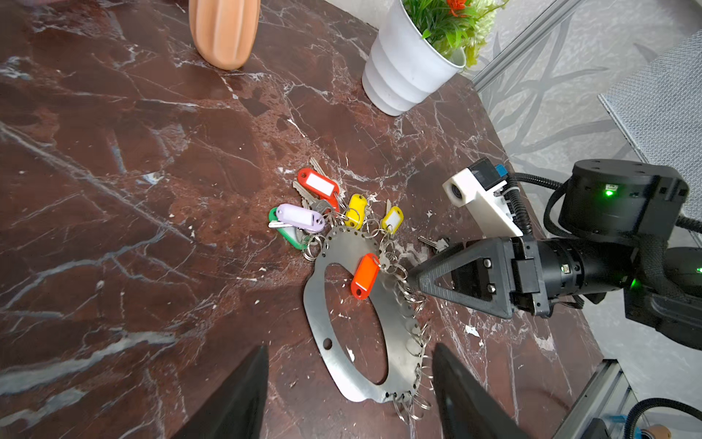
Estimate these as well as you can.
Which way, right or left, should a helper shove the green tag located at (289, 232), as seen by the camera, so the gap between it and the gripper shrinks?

right

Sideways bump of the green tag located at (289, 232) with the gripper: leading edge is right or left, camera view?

left

